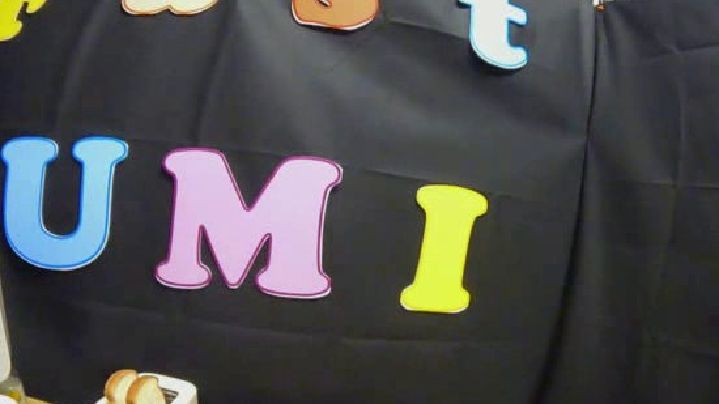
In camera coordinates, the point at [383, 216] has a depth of 32.8 inches.
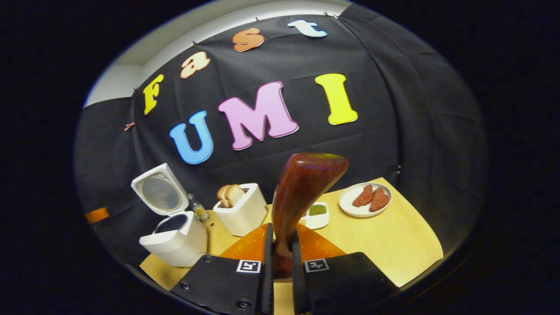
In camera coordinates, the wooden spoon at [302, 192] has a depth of 3.0 inches.
